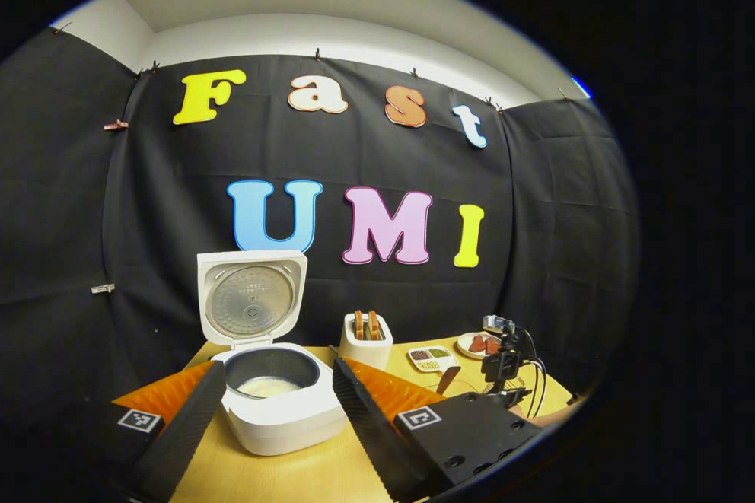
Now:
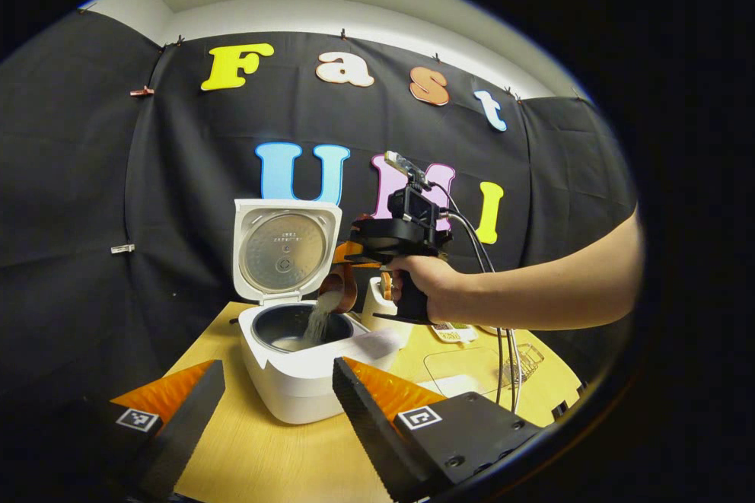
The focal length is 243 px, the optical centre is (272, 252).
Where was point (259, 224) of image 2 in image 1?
[223, 278]
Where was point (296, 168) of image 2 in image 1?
[268, 207]
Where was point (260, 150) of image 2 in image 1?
[232, 189]
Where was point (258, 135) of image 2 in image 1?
[229, 173]
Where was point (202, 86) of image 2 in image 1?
[174, 120]
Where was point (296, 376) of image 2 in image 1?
[259, 424]
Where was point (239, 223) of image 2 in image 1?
[202, 278]
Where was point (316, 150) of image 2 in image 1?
[289, 187]
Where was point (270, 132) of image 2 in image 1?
[242, 169]
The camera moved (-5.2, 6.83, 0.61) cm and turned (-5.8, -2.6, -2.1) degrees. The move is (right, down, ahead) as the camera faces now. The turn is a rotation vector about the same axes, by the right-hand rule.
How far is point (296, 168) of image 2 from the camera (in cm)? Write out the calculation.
Same point in image 1: (268, 207)
Lens distortion: too large to triangulate
Estimated depth ~ 79.2 cm
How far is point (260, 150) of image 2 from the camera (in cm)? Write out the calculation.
Same point in image 1: (232, 189)
Lens distortion: too large to triangulate
Estimated depth ~ 79.0 cm
